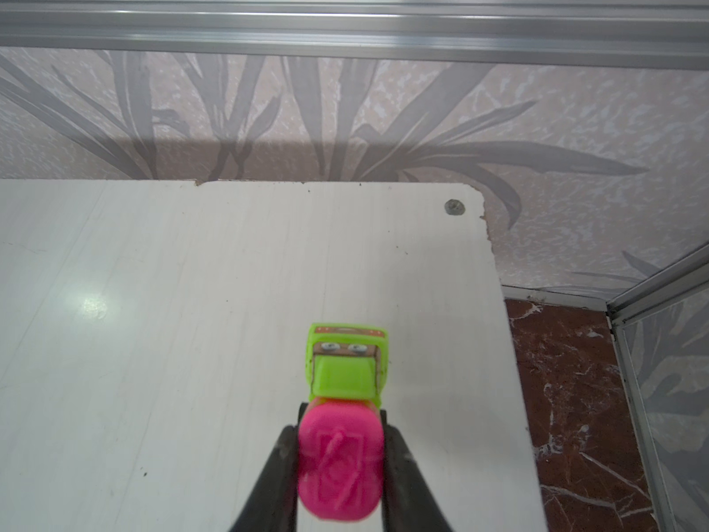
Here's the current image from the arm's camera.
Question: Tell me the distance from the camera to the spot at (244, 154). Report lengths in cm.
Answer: Approx. 41 centimetres

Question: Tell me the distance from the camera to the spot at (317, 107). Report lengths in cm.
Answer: Approx. 34 centimetres

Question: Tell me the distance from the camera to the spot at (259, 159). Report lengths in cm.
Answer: Approx. 41 centimetres

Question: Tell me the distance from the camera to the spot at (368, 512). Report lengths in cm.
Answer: Approx. 8 centimetres

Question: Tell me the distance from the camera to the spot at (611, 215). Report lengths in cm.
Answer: Approx. 41 centimetres

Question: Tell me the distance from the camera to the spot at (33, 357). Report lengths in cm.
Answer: Approx. 15 centimetres

